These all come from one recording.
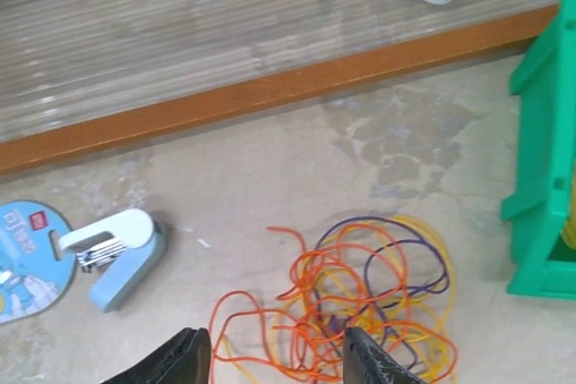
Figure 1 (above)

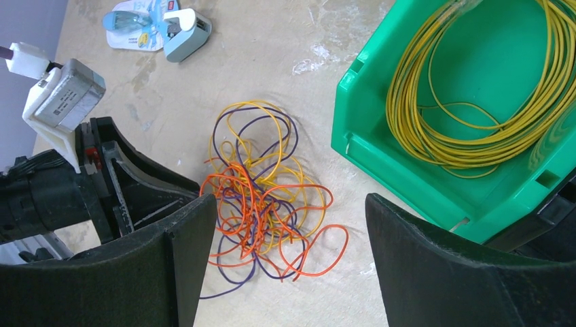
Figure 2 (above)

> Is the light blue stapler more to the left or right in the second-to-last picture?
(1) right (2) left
2
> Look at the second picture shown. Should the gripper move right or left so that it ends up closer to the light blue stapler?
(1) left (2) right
1
